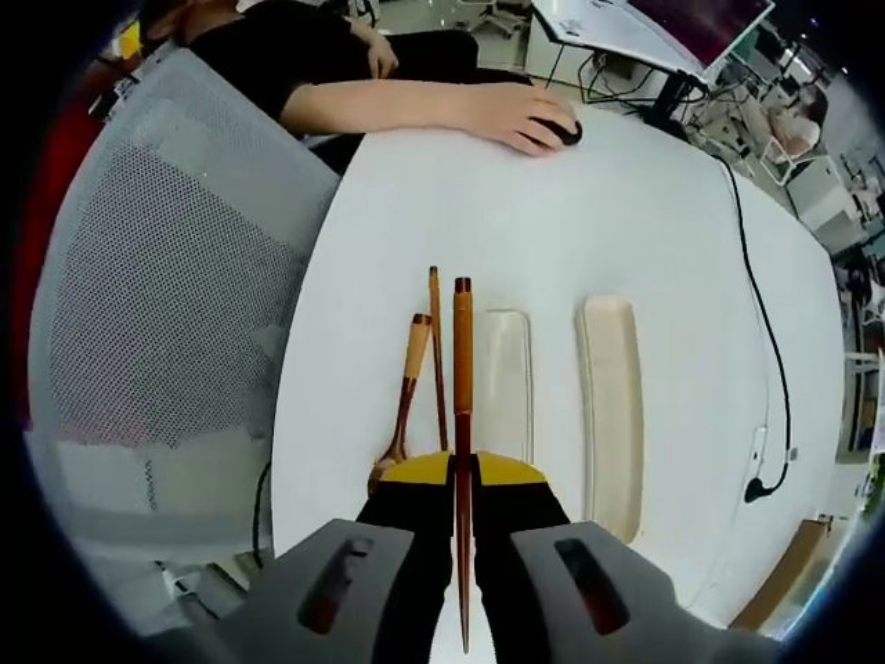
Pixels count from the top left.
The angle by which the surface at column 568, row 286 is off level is 0 deg.
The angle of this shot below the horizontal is 78 deg.
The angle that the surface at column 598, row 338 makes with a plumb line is 87 deg.
